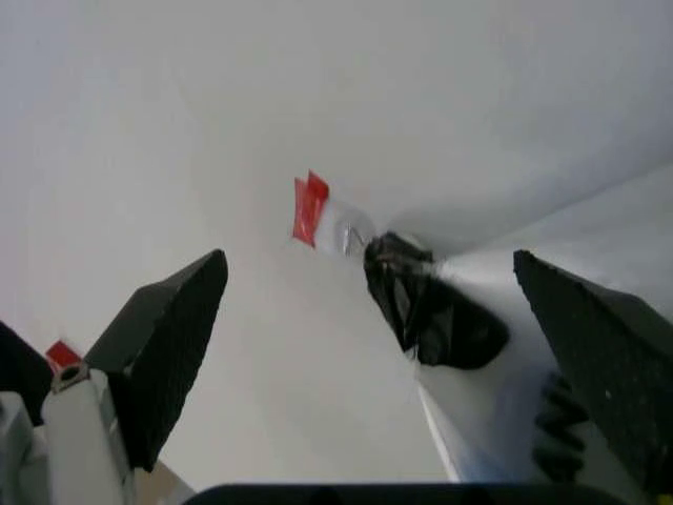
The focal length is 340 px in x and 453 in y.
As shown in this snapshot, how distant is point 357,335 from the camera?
37.8 centimetres

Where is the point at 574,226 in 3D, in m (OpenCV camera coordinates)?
(0.143, -0.013, 0.201)

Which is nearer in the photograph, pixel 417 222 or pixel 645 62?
pixel 645 62

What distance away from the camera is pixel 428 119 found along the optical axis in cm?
24.8

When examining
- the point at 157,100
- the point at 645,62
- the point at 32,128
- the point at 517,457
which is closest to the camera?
the point at 645,62

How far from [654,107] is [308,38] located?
0.728ft

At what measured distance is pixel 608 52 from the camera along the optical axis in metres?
0.188

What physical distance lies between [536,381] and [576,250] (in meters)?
0.102

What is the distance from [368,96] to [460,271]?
0.397ft

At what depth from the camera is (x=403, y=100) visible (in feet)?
0.824

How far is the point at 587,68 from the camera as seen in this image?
195 mm

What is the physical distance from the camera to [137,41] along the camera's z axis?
34.3 cm

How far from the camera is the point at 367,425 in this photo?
437 millimetres

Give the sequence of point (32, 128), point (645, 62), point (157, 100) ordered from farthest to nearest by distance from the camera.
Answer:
point (32, 128), point (157, 100), point (645, 62)

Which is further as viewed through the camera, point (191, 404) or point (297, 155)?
point (191, 404)

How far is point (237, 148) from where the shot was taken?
1.127 ft

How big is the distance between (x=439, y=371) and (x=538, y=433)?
7.8 cm

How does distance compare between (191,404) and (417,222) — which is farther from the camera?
(191,404)

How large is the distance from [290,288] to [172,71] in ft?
0.683

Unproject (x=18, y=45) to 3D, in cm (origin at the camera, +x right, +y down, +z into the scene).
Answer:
(-40.7, -20.5, 43.8)

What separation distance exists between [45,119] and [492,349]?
60.6 cm

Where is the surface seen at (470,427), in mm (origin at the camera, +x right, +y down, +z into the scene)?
(107, 100, 265)

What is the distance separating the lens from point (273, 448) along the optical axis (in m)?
0.580
